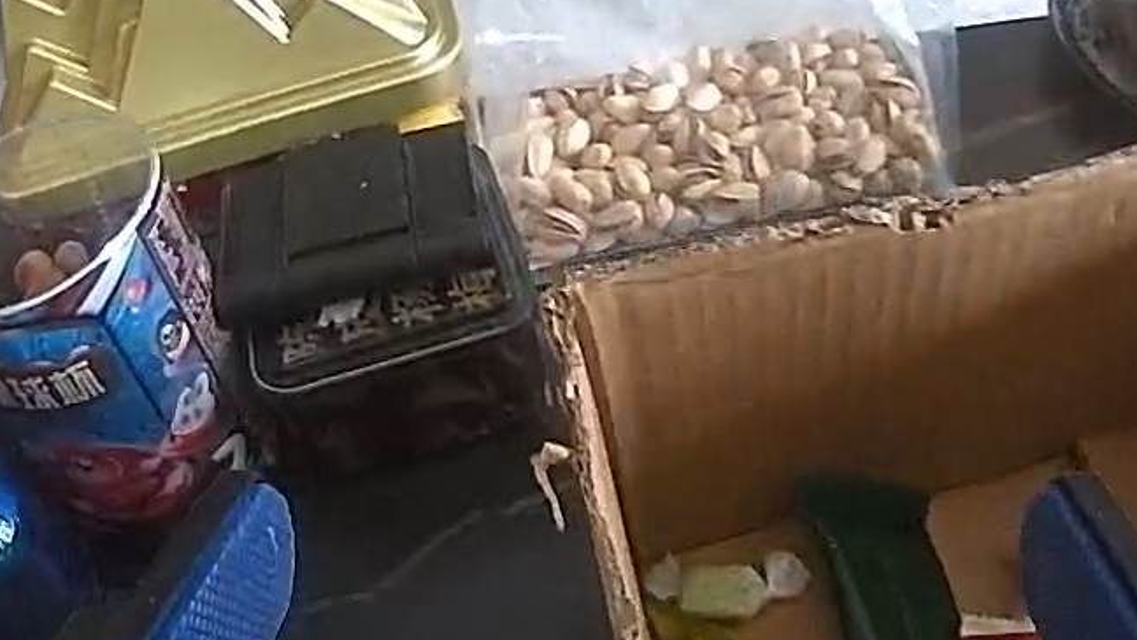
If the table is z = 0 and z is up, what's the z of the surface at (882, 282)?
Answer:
5.3 inches
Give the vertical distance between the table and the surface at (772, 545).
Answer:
0.7 inches
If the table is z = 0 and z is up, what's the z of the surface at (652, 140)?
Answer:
1.1 inches
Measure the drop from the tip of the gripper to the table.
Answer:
8.7 inches
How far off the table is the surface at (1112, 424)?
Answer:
1.0 inches
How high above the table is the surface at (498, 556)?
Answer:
0.0 inches
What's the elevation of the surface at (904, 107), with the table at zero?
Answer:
1.3 inches
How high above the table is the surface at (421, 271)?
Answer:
3.0 inches
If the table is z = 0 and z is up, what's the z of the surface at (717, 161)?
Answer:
1.0 inches
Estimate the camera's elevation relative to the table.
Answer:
13.1 inches
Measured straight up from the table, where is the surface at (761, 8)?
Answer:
3.3 inches
